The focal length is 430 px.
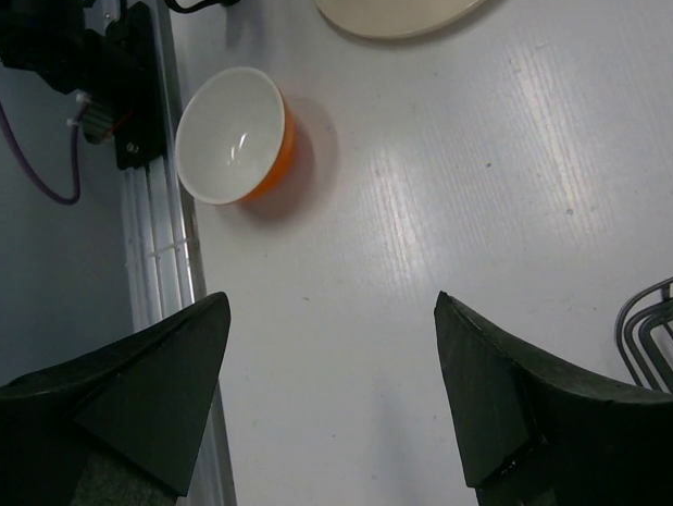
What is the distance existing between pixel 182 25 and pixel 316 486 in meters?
0.496

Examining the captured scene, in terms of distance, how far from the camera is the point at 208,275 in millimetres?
422

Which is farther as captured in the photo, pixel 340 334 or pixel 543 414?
pixel 340 334

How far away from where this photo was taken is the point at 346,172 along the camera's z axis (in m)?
0.361

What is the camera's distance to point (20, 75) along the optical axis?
0.639m

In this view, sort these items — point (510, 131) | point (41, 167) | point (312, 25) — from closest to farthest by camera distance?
point (510, 131)
point (312, 25)
point (41, 167)

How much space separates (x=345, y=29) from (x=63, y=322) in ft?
1.525

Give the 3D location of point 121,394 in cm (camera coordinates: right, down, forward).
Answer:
(-4.1, 2.7, 8.1)

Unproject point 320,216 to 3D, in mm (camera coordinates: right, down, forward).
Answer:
(-14, -32, 368)

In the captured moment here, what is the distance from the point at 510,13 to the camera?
0.311 meters

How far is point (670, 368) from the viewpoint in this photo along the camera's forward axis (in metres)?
0.242

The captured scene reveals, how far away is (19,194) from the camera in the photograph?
0.605 metres

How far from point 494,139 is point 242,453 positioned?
0.333 m

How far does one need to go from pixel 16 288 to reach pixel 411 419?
22.01 inches

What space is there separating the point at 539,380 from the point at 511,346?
0.021 meters

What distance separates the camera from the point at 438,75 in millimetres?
332

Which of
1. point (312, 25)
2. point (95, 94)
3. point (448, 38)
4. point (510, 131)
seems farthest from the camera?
point (95, 94)

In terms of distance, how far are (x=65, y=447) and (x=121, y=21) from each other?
594mm

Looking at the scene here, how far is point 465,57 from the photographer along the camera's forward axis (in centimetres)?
32.3

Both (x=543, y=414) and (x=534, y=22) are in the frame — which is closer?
(x=543, y=414)

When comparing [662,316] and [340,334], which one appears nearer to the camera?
[662,316]

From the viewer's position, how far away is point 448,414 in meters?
0.299

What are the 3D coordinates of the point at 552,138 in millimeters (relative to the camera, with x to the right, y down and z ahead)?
(148, -78, 288)
